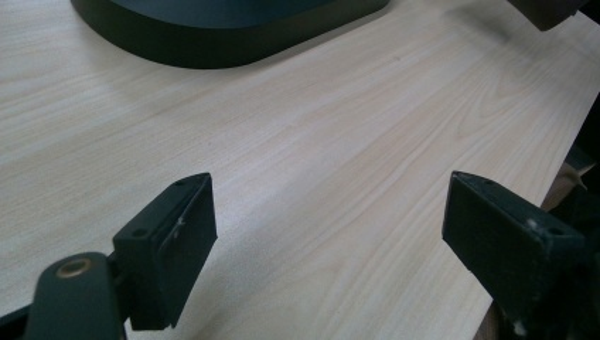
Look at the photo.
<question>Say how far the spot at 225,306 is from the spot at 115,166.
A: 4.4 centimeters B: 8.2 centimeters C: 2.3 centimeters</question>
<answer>B: 8.2 centimeters</answer>
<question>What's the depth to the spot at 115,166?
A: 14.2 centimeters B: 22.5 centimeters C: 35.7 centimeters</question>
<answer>A: 14.2 centimeters</answer>
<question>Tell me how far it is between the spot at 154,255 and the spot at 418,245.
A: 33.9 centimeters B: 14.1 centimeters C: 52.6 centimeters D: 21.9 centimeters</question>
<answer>B: 14.1 centimeters</answer>
